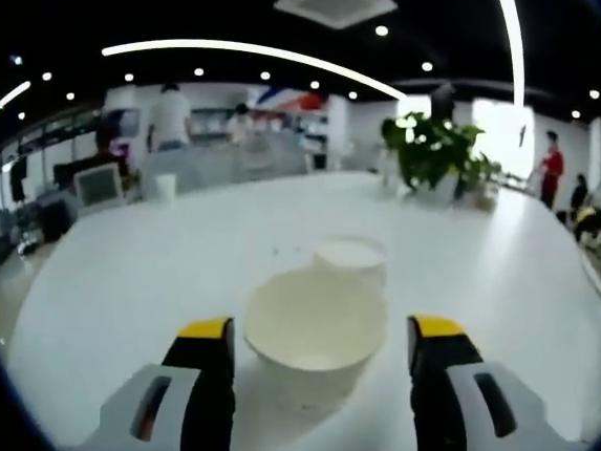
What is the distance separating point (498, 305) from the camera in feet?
0.592

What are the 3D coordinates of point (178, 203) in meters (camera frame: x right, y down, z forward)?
(-0.375, -0.065, 0.613)

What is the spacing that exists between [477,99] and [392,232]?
213.78 inches

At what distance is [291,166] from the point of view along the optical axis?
5.846 ft

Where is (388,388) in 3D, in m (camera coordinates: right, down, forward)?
(0.063, 0.122, 0.124)

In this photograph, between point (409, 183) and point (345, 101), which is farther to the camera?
point (345, 101)

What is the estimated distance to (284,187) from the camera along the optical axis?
2.660 feet

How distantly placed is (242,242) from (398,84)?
5.434m

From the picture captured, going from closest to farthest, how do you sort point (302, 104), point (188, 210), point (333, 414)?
1. point (333, 414)
2. point (188, 210)
3. point (302, 104)

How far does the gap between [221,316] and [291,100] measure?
577.7 centimetres

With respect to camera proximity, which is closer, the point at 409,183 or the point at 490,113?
the point at 409,183

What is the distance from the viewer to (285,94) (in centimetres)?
489.5

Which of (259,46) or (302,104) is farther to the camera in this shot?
(302,104)

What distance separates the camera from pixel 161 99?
5.302 feet

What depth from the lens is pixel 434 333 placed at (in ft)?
0.251

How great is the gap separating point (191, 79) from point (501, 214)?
5.259m

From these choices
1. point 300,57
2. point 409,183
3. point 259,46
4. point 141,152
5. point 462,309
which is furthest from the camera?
point 300,57

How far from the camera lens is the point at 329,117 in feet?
18.347

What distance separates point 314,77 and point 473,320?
633.9 centimetres

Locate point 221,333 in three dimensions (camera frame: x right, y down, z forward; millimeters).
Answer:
(-38, 50, 92)

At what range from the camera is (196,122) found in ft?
12.914

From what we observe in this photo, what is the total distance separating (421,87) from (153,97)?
6087mm

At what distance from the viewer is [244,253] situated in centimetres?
33.1
